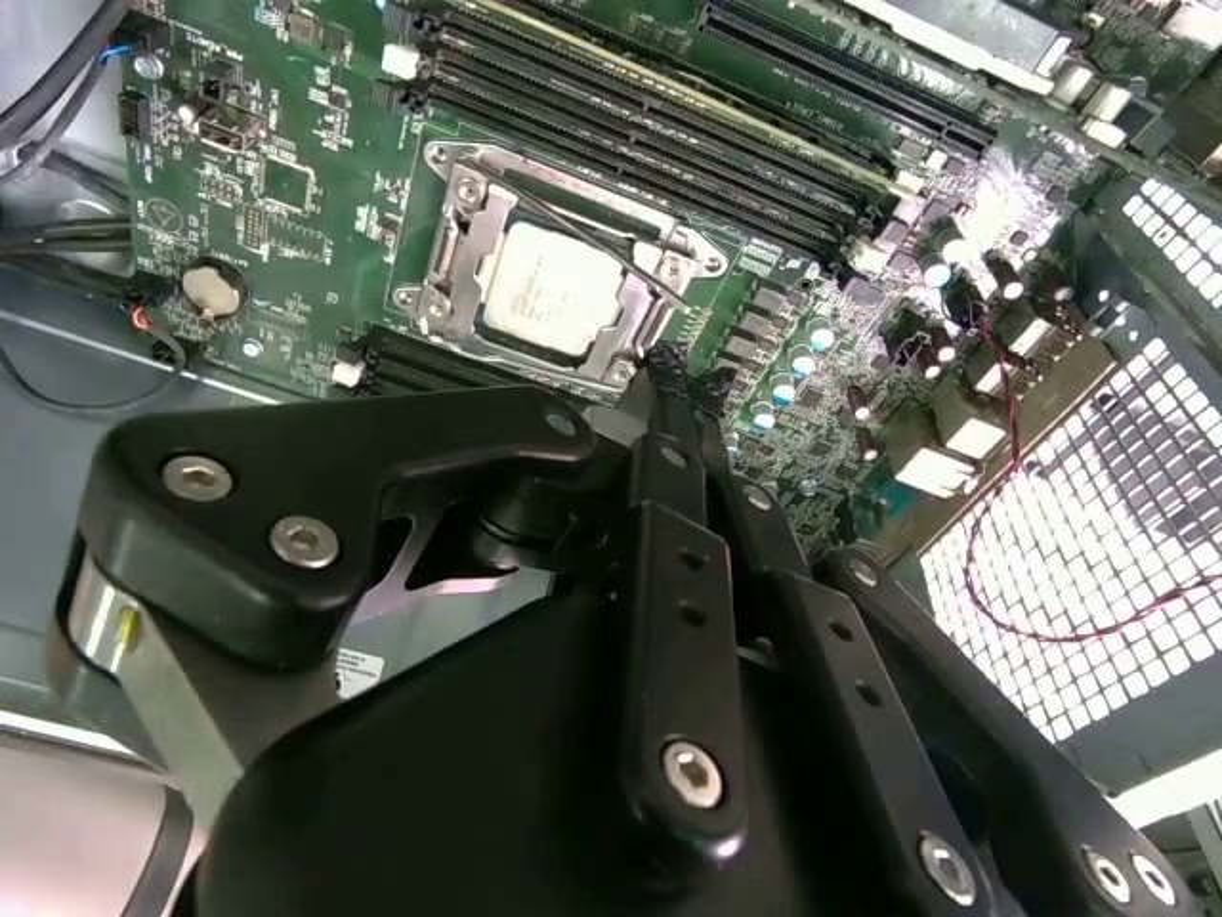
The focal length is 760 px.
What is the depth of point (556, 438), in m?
0.110
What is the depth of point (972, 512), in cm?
26.6
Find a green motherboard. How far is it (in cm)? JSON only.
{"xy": [766, 151], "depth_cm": 22.2}
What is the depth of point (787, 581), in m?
0.099
